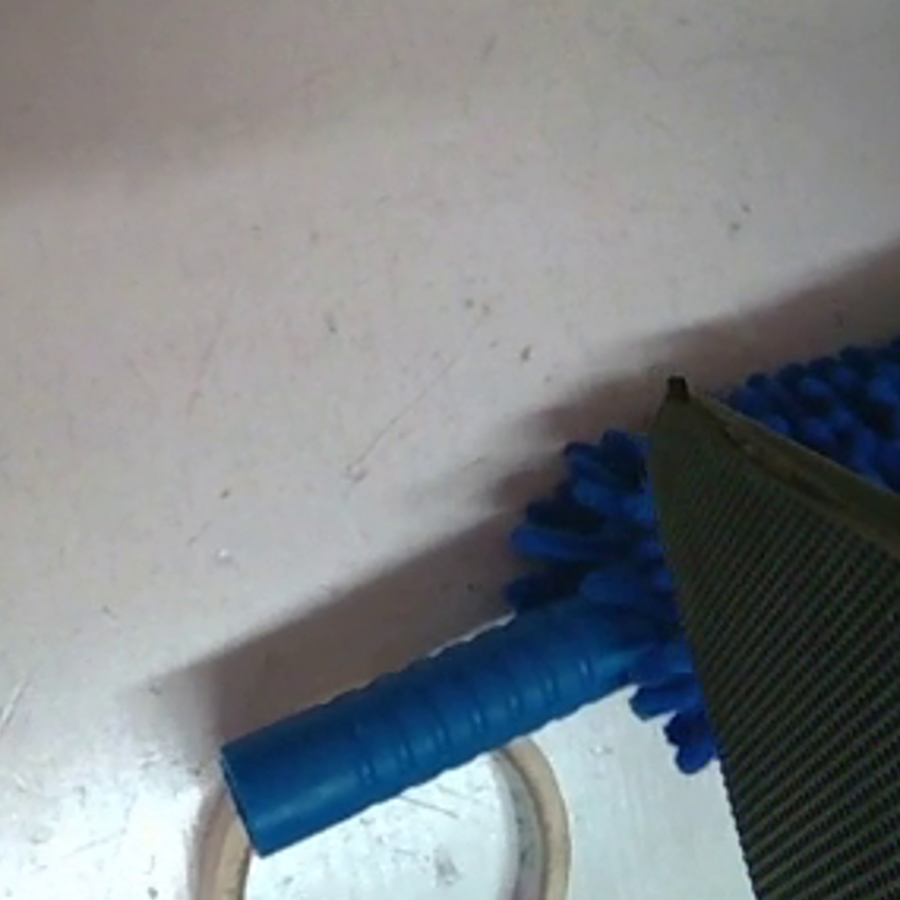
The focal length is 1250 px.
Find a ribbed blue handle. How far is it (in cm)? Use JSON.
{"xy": [497, 686], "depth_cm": 27.3}
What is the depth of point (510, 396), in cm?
31.7
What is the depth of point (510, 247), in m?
0.32
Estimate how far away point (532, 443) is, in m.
0.32
